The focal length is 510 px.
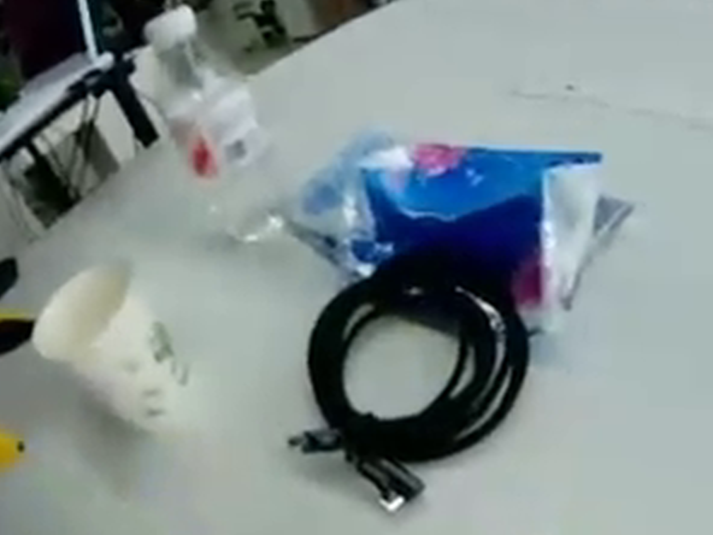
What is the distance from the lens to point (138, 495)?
22.8cm

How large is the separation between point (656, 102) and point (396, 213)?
0.297 metres

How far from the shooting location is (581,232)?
223mm

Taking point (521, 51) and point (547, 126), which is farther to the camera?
point (521, 51)

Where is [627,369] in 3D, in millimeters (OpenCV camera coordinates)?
(125, 44, 205)

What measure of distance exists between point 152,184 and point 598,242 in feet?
1.559

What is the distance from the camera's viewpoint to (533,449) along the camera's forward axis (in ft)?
0.627

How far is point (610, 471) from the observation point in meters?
0.172

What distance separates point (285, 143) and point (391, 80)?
0.157 m

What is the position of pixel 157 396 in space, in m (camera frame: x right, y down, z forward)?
(-0.103, 0.064, 0.240)

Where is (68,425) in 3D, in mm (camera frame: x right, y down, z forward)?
(-193, 99, 285)

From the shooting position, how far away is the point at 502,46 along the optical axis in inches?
22.41

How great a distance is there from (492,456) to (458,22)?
27.46 inches

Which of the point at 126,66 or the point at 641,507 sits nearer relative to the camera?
the point at 641,507

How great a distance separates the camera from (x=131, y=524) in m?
0.215

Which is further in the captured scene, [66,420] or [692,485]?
[66,420]

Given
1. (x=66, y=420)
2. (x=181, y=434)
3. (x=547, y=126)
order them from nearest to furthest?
(x=181, y=434), (x=66, y=420), (x=547, y=126)

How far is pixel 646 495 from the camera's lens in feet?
0.521

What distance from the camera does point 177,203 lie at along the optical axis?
480mm

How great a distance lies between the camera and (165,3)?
4.885m

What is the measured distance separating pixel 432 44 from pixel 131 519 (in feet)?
2.117

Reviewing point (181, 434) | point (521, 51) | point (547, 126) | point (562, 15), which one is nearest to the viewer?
point (181, 434)
